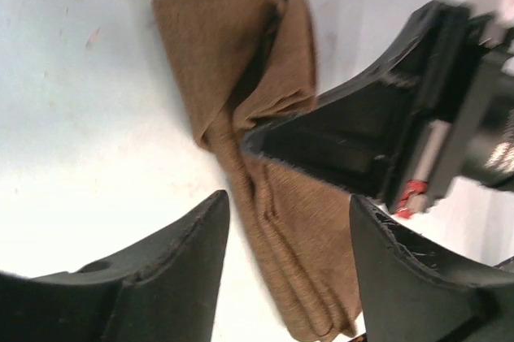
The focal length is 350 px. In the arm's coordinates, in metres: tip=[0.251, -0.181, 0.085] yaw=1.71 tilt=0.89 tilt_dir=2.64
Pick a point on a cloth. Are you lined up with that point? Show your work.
Cloth: at (233, 28)
Spot straight below the gripper: (210, 167)
Gap right in the picture ≈ 0.004 m
Gap up in the picture ≈ 0.077 m
Picture right, in the arm's axes = (cos(yaw), sin(yaw)) = (cos(1.71), sin(1.71)) = (-0.139, 0.990)
Picture up, in the arm's axes = (-sin(yaw), cos(yaw)) = (-0.990, -0.139)
Move = gap right · picture right + gap up · picture up = 0.004 · (-0.139, 0.990) + 0.077 · (-0.990, -0.139) = (-0.077, -0.007) m
Goal = tip + move = (0.251, -0.181) + (-0.077, -0.007) = (0.174, -0.188) m
Length of the move = √((-0.077)² + (-0.007)²) = 0.077 m
Lined up (within 0.02 m)? 0.077 ≥ 0.02, so no
